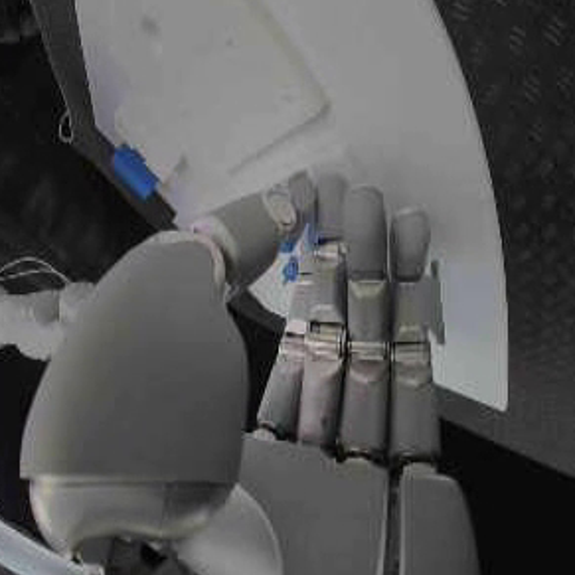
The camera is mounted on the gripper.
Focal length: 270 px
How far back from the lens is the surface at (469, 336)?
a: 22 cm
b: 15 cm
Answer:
b: 15 cm
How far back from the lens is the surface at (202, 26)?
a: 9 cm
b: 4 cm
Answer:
a: 9 cm
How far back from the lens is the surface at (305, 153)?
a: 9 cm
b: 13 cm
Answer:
b: 13 cm
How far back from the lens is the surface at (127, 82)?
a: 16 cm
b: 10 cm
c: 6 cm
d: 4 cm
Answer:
a: 16 cm
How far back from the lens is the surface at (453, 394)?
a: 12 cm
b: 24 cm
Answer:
b: 24 cm
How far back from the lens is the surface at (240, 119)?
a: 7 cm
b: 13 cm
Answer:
b: 13 cm
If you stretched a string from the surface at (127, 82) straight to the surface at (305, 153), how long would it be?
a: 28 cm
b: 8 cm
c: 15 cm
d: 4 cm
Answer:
c: 15 cm
